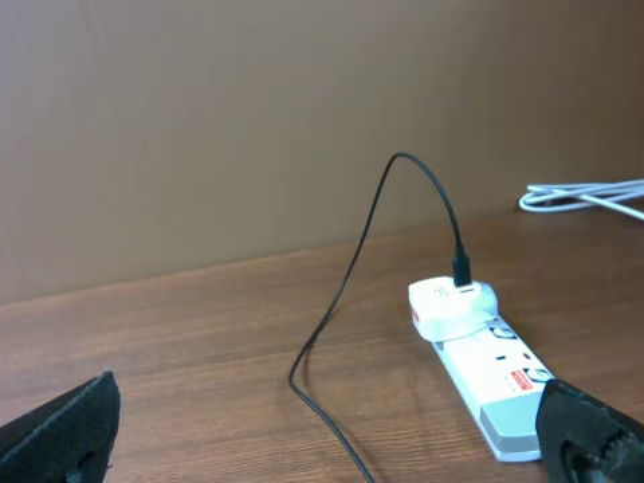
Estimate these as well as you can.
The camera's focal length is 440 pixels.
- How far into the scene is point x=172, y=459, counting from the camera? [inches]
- Approximately 12.9 in.
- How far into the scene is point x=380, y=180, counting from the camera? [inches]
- Approximately 23.9 in.
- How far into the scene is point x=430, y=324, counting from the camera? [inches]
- Approximately 14.0 in.
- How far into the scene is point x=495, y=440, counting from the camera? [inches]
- Approximately 10.9 in.
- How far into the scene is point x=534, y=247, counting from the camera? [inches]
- Approximately 20.6 in.
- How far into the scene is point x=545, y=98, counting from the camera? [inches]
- Approximately 22.6 in.
